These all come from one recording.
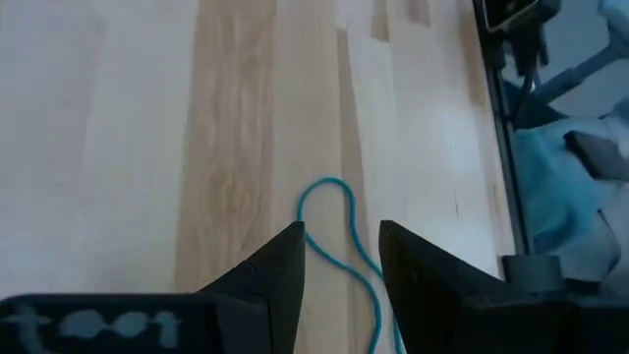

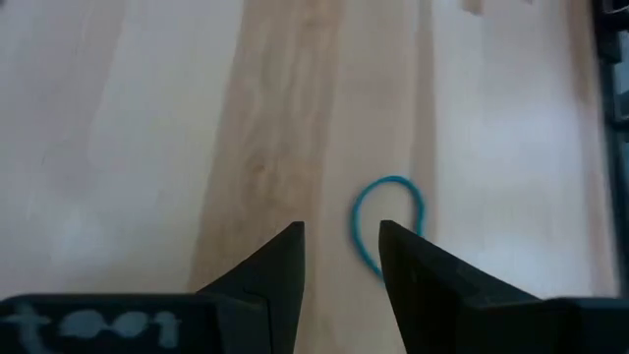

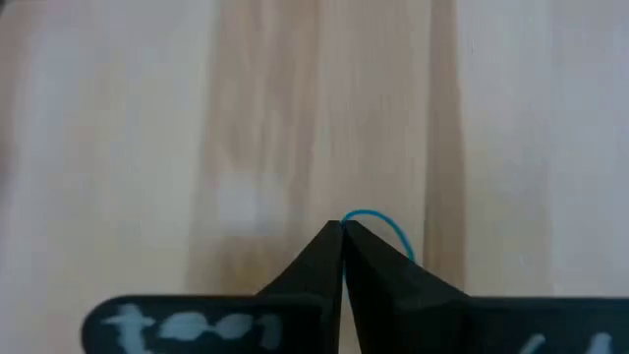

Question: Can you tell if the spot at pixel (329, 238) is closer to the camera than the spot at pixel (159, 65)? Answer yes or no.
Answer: yes

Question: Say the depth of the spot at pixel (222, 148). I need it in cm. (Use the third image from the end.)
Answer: I'd say 17.1 cm.

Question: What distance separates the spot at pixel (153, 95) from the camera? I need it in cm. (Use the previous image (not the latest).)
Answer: Roughly 12.3 cm.

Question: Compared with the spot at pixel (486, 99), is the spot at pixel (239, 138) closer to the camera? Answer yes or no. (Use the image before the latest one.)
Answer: yes

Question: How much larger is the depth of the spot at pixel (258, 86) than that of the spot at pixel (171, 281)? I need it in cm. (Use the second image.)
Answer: The spot at pixel (258, 86) is 2.4 cm farther back.

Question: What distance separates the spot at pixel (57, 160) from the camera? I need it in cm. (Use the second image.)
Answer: Roughly 10.9 cm from the viewpoint.

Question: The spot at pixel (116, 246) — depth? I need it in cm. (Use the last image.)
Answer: Looks like 12.6 cm.

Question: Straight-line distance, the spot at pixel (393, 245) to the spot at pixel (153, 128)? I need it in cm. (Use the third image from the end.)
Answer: It's about 13.3 cm.

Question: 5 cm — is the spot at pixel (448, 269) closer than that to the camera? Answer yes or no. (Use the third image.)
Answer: no

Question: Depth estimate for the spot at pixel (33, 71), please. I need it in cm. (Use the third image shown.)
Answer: 13.9 cm from the camera.

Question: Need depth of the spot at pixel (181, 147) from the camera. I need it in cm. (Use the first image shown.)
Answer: That's 16.3 cm.

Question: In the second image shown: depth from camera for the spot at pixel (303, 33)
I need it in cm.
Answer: Around 14.9 cm.

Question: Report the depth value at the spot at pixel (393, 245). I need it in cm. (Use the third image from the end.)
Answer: The spot at pixel (393, 245) sits about 9.0 cm away.

